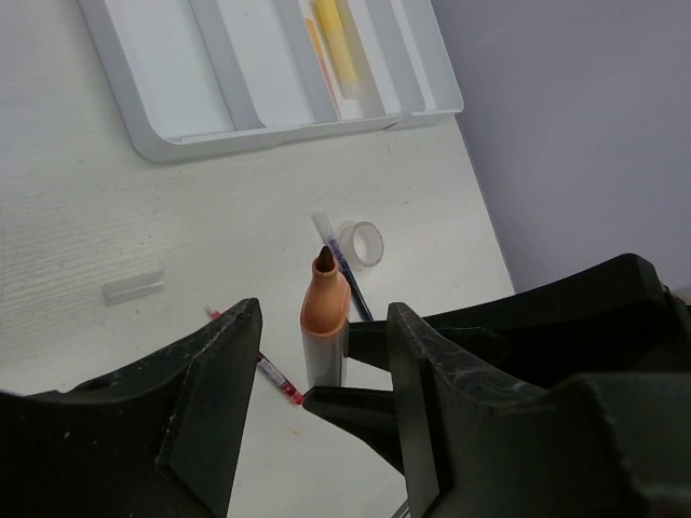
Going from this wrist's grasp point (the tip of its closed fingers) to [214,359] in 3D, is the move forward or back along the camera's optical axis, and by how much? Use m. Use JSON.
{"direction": "back", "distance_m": 0.053}

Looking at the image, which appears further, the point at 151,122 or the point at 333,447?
the point at 333,447

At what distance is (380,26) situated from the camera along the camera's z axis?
547 millimetres

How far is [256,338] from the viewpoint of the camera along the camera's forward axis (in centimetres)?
14.3

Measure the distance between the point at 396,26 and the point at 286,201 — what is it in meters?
0.301

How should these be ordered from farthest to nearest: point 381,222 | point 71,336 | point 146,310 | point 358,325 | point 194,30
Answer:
1. point 381,222
2. point 194,30
3. point 146,310
4. point 71,336
5. point 358,325

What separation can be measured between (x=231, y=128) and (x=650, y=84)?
0.529 m

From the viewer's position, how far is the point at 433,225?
56.9cm

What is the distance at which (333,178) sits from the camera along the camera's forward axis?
461 millimetres

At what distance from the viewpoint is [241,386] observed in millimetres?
122

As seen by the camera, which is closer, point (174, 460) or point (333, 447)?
point (174, 460)

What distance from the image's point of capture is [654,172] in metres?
0.561

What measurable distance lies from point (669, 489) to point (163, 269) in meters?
0.337

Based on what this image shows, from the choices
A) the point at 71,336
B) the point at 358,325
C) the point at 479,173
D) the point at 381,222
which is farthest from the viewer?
the point at 479,173

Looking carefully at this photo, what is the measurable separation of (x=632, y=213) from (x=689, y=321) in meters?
0.560

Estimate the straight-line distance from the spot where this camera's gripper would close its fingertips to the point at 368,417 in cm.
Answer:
4.3

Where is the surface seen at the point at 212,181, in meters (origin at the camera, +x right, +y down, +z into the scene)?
(-0.108, -0.070, 0.366)

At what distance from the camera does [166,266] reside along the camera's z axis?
329mm

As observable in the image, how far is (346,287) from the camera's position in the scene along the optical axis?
0.428 ft

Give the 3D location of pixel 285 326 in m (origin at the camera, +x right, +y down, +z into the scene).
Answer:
(-0.048, 0.058, 0.391)

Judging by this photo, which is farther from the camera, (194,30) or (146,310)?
(194,30)

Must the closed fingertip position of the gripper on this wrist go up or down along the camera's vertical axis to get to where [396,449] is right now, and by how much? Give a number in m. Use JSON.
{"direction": "down", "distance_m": 0.056}

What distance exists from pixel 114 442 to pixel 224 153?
0.353 m

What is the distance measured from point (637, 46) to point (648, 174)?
0.163m

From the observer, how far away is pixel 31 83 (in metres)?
0.289

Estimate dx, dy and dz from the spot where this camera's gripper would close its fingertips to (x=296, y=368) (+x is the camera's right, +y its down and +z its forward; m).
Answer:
(-0.032, 0.080, 0.241)

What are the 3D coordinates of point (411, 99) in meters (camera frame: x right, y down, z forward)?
(0.097, -0.213, 0.551)
